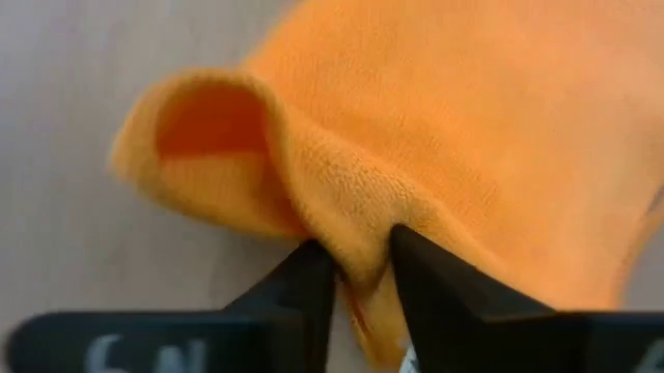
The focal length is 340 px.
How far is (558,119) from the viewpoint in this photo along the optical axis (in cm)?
12.5

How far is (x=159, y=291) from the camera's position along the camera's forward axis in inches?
4.33

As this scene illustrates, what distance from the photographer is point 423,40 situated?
0.375 feet

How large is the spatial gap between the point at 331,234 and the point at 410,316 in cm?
2.9

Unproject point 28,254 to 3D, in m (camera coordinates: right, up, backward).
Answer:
(-0.093, -0.021, -0.103)

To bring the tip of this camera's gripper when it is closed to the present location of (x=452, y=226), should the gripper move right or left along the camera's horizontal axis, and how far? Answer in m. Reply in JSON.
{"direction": "right", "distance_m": 0.027}

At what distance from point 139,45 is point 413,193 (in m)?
0.10

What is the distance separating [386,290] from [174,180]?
0.07 metres

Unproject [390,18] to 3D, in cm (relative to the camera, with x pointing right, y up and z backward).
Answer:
(2.0, 5.6, -11.3)

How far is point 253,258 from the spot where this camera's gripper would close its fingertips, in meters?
0.04

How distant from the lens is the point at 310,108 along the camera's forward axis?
10.3 centimetres

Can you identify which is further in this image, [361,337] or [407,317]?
[361,337]

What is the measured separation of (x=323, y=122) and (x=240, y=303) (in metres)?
0.06

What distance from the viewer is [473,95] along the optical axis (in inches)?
4.61

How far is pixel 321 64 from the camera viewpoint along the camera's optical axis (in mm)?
105

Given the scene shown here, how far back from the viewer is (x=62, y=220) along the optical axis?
104 millimetres

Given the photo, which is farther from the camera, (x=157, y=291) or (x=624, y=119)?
(x=624, y=119)

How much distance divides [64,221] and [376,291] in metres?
0.10

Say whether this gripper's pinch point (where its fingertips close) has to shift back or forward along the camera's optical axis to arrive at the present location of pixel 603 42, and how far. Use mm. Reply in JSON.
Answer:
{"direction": "forward", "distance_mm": 21}

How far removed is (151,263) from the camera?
0.11 m

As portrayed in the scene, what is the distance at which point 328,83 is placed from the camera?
4.12 inches

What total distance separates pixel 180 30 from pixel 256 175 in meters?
0.06

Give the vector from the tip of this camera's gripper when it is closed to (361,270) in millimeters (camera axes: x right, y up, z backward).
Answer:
(-2, -5, 16)

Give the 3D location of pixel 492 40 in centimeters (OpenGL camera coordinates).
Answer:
(5.7, 5.2, -12.0)
